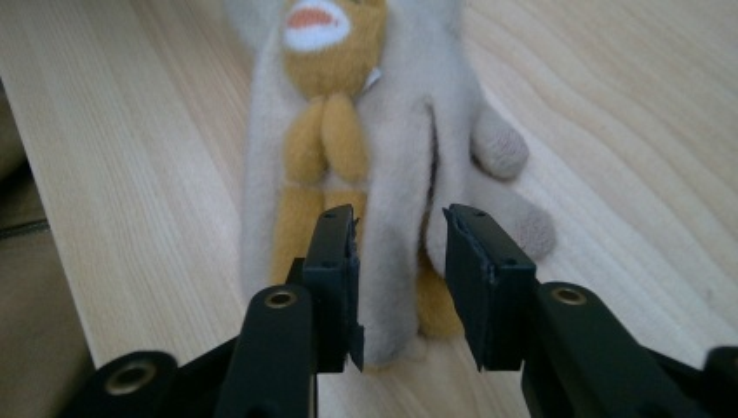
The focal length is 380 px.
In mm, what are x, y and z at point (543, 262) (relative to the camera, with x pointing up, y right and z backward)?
(-21, 71, -151)

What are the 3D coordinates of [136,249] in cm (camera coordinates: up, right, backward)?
(-1.8, -10.3, -16.8)

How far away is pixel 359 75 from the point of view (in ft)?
0.45

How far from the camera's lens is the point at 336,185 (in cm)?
14.0

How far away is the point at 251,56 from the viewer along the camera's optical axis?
0.19 meters

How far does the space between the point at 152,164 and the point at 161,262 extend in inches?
1.93

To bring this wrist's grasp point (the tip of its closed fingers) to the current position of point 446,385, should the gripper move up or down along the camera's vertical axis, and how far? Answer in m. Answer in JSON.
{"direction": "down", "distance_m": 0.057}

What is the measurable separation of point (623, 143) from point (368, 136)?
113mm

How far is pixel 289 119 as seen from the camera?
0.14 meters

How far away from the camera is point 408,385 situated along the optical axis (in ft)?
0.46

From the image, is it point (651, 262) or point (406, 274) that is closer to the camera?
point (406, 274)

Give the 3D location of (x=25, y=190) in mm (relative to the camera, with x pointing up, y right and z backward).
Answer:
(13, -237, -260)

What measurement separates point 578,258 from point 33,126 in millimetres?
269

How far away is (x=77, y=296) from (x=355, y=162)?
137 mm

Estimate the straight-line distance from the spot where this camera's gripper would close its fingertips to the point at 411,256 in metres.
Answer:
0.02

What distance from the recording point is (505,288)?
7.2cm

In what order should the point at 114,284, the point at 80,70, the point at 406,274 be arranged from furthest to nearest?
the point at 80,70 → the point at 114,284 → the point at 406,274

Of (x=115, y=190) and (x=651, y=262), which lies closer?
(x=651, y=262)

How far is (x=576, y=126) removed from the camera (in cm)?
16.7

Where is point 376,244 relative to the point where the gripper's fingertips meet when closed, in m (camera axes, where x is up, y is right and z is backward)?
(-0.003, -0.006, -0.014)

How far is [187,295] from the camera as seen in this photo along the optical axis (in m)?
0.16

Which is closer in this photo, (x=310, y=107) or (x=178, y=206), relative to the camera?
(x=310, y=107)

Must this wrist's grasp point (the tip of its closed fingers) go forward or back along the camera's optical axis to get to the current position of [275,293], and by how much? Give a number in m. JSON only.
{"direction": "back", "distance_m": 0.041}

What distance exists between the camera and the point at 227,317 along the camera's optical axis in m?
0.15

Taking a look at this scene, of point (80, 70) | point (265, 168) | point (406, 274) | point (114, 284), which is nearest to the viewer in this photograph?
point (406, 274)

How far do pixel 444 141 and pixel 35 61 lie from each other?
0.23 meters

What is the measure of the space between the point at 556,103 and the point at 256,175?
0.444 ft
